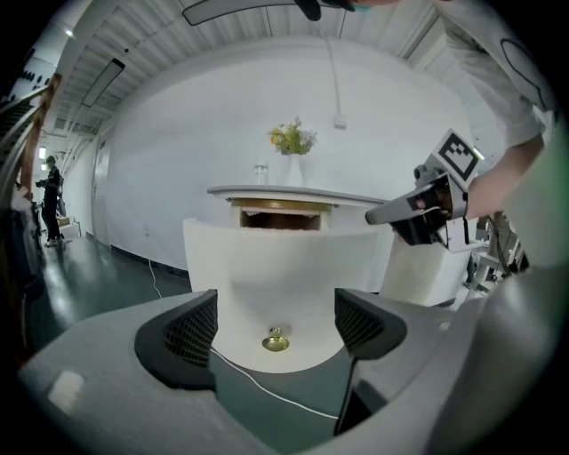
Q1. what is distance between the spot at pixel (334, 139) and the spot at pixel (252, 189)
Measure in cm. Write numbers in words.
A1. Eighty-six centimetres

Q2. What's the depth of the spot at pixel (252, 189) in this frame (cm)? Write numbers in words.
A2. Twenty-seven centimetres

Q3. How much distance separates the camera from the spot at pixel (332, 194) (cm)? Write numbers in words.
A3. Twenty-nine centimetres

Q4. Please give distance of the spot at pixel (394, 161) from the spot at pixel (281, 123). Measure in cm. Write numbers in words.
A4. Eighty-nine centimetres

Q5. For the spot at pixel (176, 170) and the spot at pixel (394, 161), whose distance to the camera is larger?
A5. The spot at pixel (176, 170)

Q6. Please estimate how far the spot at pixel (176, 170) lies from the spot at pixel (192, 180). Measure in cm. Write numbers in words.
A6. Twenty-two centimetres

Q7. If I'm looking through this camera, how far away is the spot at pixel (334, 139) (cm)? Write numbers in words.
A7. Eighty centimetres

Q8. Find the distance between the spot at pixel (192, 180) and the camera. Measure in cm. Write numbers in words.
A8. Ninety-two centimetres

